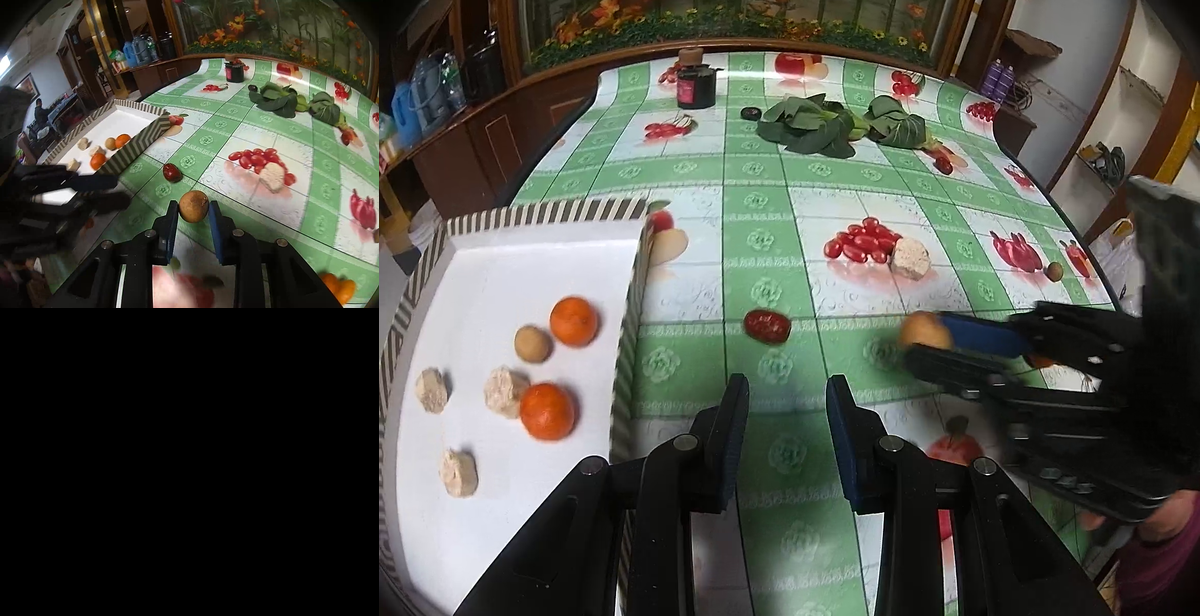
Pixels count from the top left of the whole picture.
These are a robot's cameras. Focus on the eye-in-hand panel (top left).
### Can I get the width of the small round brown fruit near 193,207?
About 24 millimetres

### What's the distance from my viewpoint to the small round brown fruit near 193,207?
About 108 millimetres

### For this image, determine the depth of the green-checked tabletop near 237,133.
About 226 millimetres

